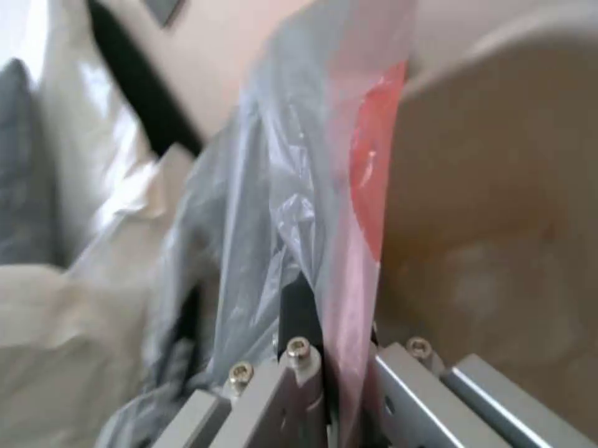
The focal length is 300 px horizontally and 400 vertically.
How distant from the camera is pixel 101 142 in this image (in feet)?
2.071

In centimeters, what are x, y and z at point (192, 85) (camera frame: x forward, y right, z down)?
(73.0, -26.1, -25.8)

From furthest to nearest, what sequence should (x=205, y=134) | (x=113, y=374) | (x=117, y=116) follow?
(x=205, y=134) → (x=117, y=116) → (x=113, y=374)

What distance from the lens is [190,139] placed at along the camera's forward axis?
0.764 meters

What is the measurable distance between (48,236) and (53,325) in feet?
0.948

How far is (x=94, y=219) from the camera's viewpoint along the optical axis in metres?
0.607

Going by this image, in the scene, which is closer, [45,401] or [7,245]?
[45,401]

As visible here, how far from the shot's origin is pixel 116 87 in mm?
651

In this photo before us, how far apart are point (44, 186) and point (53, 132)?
0.086 metres

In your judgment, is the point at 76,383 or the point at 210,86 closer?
the point at 76,383

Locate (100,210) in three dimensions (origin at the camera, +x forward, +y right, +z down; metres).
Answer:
(0.607, -0.404, -0.025)

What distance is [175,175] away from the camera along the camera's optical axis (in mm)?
690

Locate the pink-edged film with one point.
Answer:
(354, 248)

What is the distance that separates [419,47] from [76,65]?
70.7cm

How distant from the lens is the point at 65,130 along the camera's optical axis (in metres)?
0.610

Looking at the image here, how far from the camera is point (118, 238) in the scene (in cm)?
55.6

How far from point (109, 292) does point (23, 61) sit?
1.354 feet

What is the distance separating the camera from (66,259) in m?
0.624
